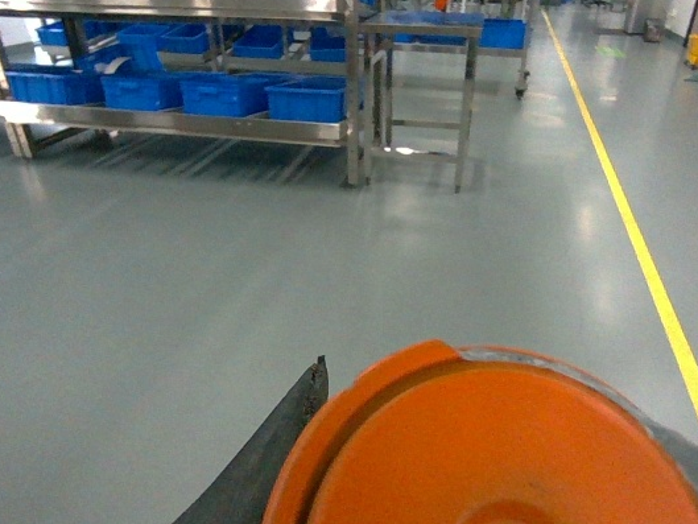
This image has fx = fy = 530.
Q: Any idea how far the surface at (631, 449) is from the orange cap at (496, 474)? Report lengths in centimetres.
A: 1.8 cm
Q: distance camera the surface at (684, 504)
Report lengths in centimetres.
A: 6.6 cm
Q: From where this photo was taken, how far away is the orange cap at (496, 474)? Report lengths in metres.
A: 0.074 m
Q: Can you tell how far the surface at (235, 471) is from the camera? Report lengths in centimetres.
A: 7.8 cm
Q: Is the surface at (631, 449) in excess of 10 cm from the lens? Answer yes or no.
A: no
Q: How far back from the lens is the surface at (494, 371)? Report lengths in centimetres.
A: 7.4 cm
